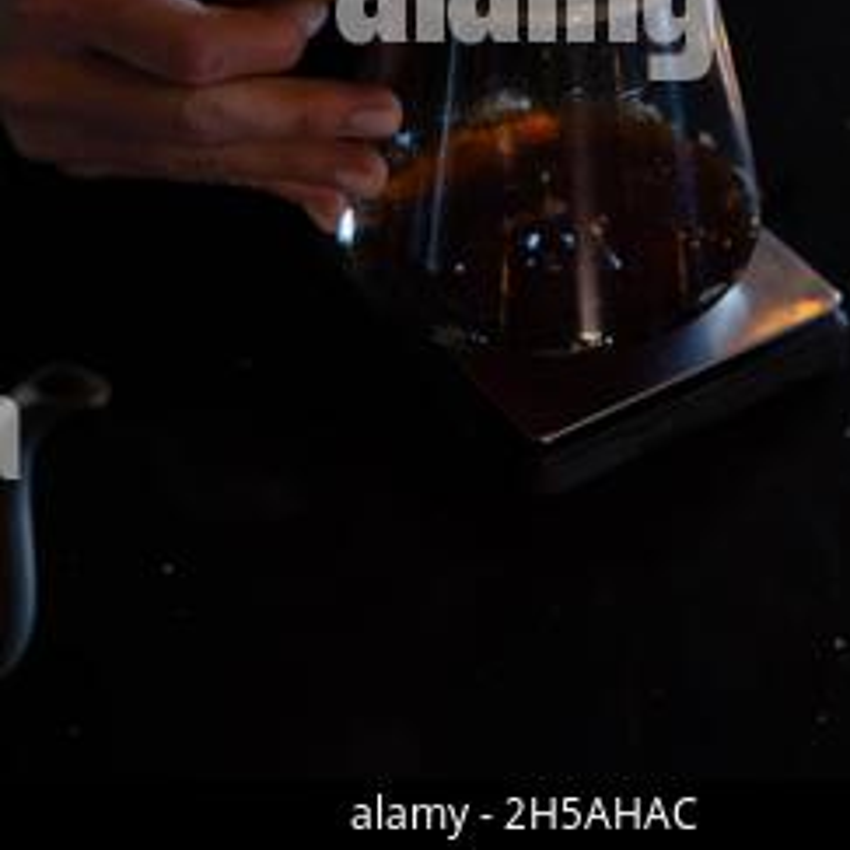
Camera-to-metal stand base range? Answer in a sentence.
I'd estimate 92.5 centimetres.
how far away is pixel column 50, row 557 from the camera in this shot
Tell me briefly.
91.2 centimetres or so.
Camera distance of the glass carafe? Answer in a sentence.
The depth is 91.9 centimetres.
Give me the depth of the coffee brewing setup. Tell me briefly.
About 91.6 centimetres.
